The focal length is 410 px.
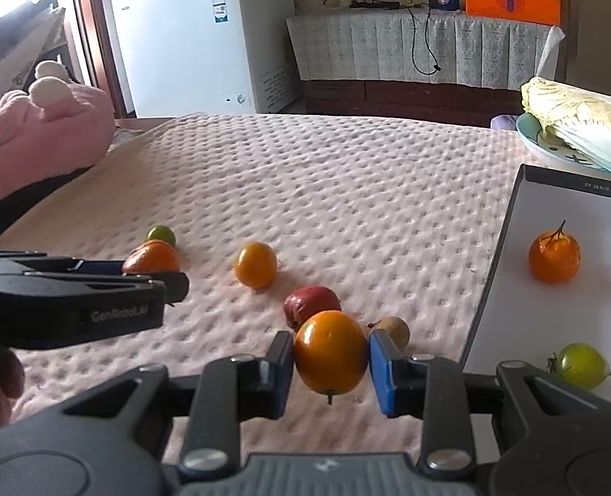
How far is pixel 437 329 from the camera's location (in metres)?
0.256

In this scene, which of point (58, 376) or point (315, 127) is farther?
point (315, 127)

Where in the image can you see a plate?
(561, 155)

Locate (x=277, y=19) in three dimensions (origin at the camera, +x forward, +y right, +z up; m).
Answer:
(1.875, -0.154, 1.150)

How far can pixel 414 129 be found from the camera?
1.725 ft

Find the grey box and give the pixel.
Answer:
(490, 287)

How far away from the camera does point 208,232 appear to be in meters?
0.386

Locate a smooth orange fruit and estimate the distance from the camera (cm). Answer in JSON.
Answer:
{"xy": [331, 351], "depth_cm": 13.3}

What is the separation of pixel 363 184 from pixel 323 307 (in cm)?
20.4

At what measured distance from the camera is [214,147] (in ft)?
1.835

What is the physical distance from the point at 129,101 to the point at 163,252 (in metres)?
2.383

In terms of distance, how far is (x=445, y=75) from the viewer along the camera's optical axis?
1609 mm

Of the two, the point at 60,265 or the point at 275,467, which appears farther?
the point at 60,265

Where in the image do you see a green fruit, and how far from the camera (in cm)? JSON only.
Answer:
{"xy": [581, 365], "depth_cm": 18.0}

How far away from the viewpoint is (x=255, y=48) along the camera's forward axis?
1.756m

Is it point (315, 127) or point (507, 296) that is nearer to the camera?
point (507, 296)

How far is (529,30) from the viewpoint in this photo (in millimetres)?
1312

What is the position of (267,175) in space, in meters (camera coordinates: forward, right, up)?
(0.469, -0.043, 0.083)

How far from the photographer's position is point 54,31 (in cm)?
109.5

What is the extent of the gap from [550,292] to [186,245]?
305mm

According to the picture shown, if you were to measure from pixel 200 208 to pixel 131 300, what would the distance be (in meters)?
0.265
